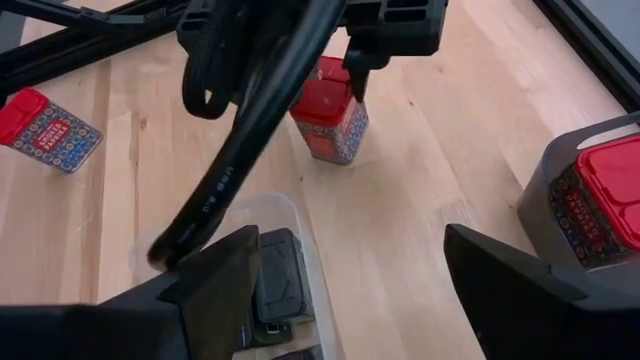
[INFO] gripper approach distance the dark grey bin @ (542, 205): 10.5 cm
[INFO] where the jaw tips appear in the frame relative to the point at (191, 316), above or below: above
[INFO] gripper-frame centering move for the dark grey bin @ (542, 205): right 14.0 cm, down 3.7 cm
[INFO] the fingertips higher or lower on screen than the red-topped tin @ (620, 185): lower
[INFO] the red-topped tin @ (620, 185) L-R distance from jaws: right 16.1 cm
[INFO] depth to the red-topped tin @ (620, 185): 18.5 cm
